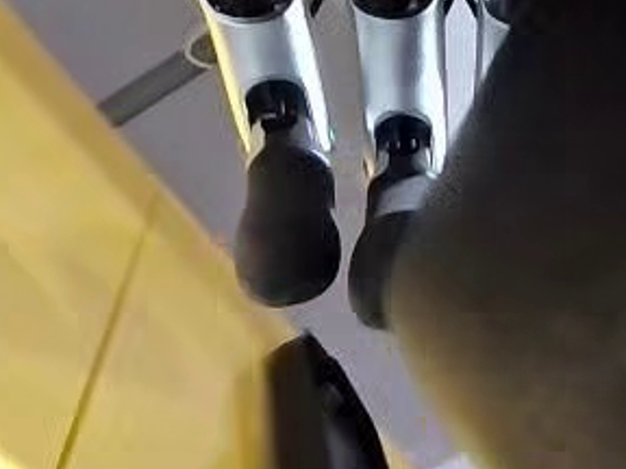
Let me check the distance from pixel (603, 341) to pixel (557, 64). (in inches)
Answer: They're about 0.9 inches apart.
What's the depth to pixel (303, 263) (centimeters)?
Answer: Pixel (303, 263) sits about 13.5 centimeters away.
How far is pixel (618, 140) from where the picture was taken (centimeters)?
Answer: Approximately 4.8 centimeters.
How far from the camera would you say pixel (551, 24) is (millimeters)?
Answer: 53 millimeters.
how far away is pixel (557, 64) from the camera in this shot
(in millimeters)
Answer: About 52 millimeters.
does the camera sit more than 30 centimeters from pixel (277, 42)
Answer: Nope.
